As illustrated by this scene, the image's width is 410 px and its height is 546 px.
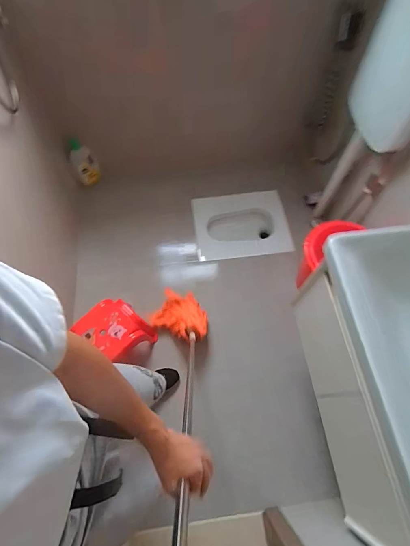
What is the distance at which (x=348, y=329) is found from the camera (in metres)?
0.932

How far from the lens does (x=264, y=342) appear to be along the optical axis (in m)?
1.456

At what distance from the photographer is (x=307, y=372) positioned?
1.353 meters

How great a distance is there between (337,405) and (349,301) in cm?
57.6

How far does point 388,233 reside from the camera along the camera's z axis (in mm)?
799

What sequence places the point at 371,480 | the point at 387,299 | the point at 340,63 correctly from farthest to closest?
the point at 340,63 → the point at 371,480 → the point at 387,299

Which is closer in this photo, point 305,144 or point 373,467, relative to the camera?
point 373,467

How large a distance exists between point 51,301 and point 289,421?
129.2cm

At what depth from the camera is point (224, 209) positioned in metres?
1.896

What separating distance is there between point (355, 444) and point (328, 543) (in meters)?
0.333

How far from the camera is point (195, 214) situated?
1.920m

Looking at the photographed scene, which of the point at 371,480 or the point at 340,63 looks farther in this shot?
the point at 340,63

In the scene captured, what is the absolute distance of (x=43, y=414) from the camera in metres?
0.287

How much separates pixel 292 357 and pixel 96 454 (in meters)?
1.102

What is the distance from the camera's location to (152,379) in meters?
0.822

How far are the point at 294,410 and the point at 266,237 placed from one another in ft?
3.137

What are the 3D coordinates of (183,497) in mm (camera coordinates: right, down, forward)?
(-36, 371, 482)

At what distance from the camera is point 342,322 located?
0.933 metres

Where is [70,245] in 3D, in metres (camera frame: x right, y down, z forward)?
(-0.775, -0.158, 1.684)

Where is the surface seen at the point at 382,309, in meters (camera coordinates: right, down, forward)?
(0.530, 0.110, 0.872)

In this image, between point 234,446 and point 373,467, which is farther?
point 234,446

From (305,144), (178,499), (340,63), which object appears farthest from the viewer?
(305,144)

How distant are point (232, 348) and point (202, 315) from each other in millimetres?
239
